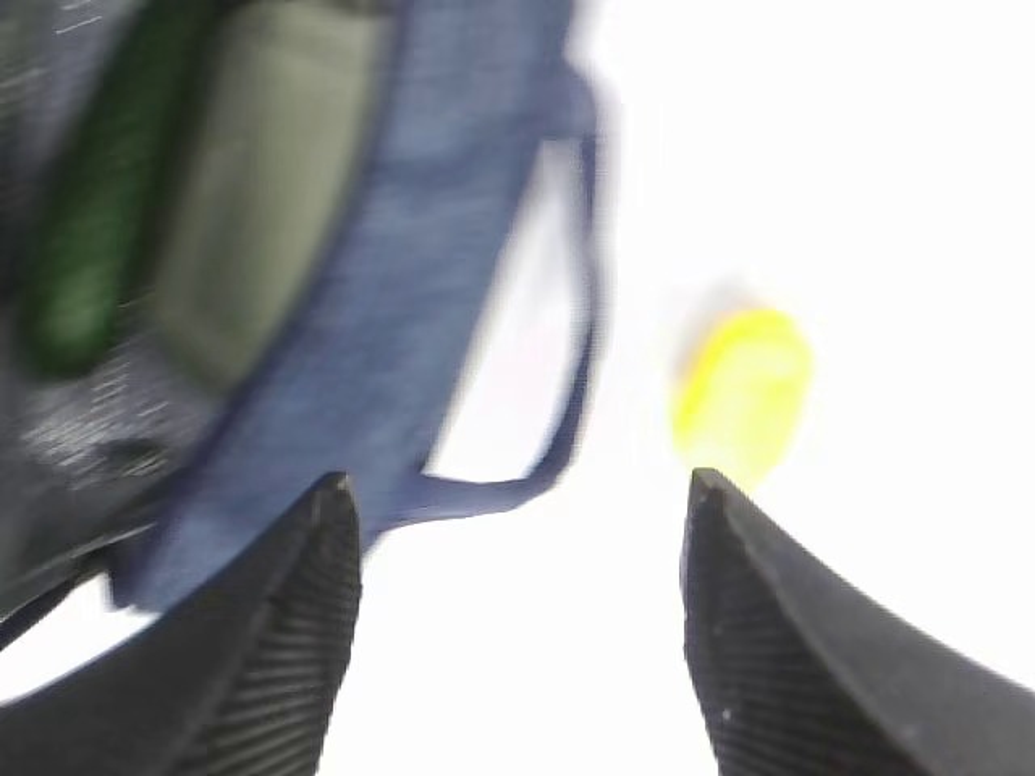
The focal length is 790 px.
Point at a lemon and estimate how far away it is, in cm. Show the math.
Location: (741, 398)
Endpoints: (688, 365), (799, 420)
Span in pixels = √((799 − 688)² + (420 − 365)²) = 124 px
Real span ≈ 4.8 cm
Distance from the camera = focal length × real span / span in pixels = 790 × 4.8 / 124 = 30.6 cm
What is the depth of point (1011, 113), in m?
0.254
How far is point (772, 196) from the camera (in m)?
0.303
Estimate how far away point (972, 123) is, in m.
0.261
